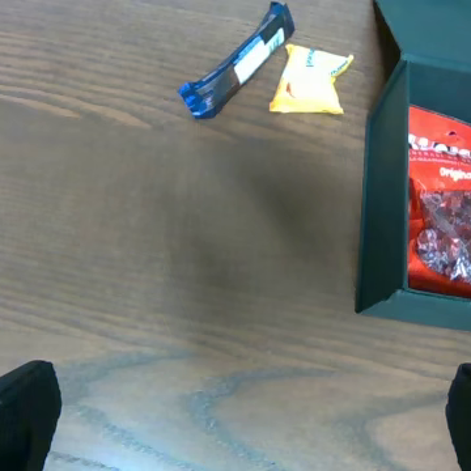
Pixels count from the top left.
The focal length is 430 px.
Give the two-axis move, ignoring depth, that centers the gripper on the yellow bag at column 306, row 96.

0.048 m to the right / 0.020 m up.

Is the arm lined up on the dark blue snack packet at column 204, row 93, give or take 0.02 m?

No.

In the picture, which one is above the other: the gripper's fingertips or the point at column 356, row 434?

The gripper's fingertips.

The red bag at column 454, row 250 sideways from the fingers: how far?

0.147 m to the right.

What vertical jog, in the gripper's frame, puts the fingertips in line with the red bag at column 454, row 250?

0.072 m down.

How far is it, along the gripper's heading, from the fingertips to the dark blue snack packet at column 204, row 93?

0.298 m.

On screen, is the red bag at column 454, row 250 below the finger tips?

No.

